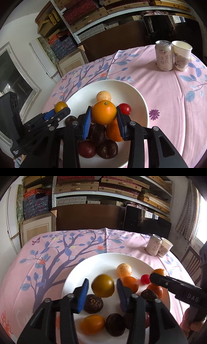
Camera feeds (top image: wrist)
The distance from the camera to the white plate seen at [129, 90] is 0.185 meters.
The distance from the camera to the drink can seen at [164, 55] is 0.165 meters.
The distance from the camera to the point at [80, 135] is 0.061 meters.
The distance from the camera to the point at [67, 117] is 0.205 meters.
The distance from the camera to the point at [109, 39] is 0.852 meters.
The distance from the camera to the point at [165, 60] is 0.174 meters.
